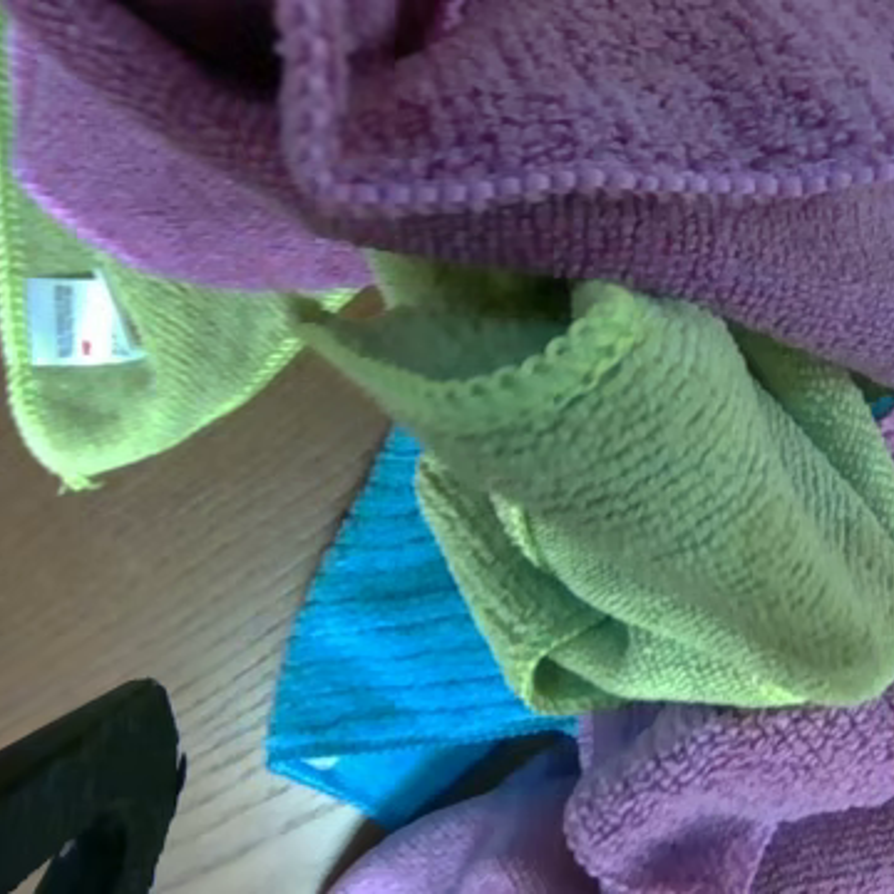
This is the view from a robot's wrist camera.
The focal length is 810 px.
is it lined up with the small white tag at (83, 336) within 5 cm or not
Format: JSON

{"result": false}

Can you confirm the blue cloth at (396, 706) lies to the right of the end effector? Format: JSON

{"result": false}

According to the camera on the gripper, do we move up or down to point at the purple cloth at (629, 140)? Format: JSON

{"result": "up"}

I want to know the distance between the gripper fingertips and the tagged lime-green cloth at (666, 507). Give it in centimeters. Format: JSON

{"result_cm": 3.2}

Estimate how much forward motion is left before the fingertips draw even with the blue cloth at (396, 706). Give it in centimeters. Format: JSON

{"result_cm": 8.5}

